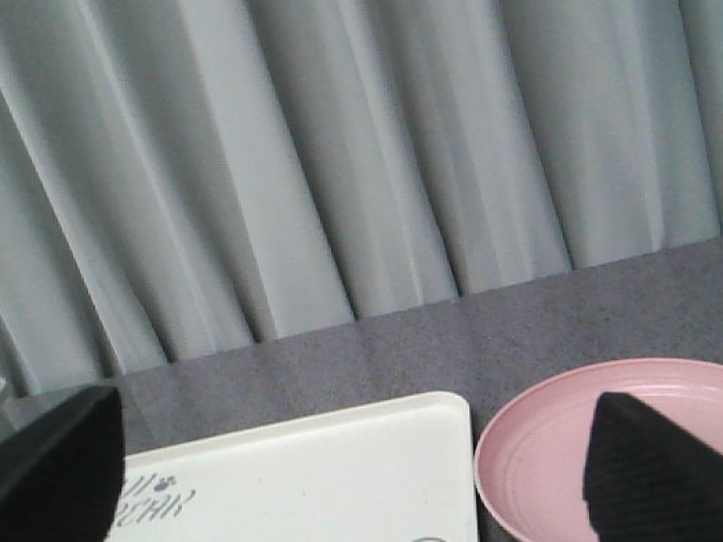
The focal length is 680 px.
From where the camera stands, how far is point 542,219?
754 millimetres

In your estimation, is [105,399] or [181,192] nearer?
[105,399]

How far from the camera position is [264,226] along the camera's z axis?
79.2 cm

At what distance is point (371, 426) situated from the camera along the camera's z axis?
575 mm

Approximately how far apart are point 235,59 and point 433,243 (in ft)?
0.96

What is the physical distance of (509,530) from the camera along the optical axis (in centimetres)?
38.7

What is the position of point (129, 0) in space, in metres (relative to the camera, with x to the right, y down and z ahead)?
(-0.247, -0.288, 0.730)

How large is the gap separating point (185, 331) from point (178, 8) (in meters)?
0.39

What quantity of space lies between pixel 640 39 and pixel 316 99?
334mm

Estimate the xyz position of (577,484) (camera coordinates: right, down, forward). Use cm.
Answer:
(13.7, 13.6, 43.8)

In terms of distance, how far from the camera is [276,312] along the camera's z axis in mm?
837

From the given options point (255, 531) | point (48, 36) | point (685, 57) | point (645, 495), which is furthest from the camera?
point (48, 36)

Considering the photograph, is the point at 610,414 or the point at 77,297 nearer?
the point at 610,414

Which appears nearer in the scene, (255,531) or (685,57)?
(255,531)

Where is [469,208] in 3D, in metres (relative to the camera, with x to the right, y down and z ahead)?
(0.123, -0.071, 0.776)

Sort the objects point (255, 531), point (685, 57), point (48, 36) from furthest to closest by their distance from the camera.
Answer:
point (48, 36), point (685, 57), point (255, 531)

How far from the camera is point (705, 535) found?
8.4 centimetres

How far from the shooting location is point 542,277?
0.78 metres

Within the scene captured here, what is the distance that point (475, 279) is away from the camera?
0.80 meters

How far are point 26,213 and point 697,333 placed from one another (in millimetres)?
751

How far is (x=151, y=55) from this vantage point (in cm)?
74.9

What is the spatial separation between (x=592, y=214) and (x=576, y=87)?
14.0 cm

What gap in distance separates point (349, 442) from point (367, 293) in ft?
0.93
